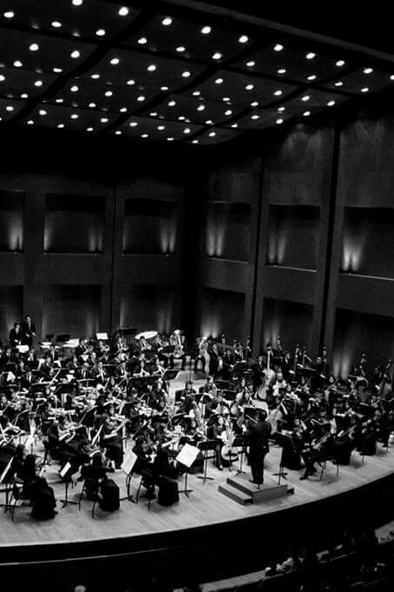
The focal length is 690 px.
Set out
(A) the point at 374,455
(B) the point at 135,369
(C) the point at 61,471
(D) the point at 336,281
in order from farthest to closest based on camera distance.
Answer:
(D) the point at 336,281 → (B) the point at 135,369 → (A) the point at 374,455 → (C) the point at 61,471

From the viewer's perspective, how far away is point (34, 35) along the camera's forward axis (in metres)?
13.5

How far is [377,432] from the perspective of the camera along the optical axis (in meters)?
13.4

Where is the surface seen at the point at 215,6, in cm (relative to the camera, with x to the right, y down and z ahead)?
(32, -489, 1207)

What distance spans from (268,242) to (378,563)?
47.6 ft

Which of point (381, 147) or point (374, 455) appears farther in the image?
point (381, 147)

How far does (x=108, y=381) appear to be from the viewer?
15.4 meters

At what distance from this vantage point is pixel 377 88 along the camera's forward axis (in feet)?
58.6

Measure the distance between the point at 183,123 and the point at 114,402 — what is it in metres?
10.3

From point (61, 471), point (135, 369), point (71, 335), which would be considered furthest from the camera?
point (71, 335)

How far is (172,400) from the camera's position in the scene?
16.3m

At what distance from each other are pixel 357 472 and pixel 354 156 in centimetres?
971

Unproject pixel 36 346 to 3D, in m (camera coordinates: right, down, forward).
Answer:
(-5.28, 1.66, 22.80)

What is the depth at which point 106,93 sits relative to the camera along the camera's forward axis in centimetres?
1757

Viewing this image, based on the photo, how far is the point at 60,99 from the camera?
18036mm

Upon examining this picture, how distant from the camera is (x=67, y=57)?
14.9m

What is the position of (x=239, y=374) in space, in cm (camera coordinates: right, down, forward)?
(110, 200, 1765)

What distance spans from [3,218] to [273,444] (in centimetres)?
1264

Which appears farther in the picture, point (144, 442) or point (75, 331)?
point (75, 331)

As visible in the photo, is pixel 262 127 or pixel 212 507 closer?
pixel 212 507

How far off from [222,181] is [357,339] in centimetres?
755

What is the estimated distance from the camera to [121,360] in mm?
17676

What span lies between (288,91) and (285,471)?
388 inches
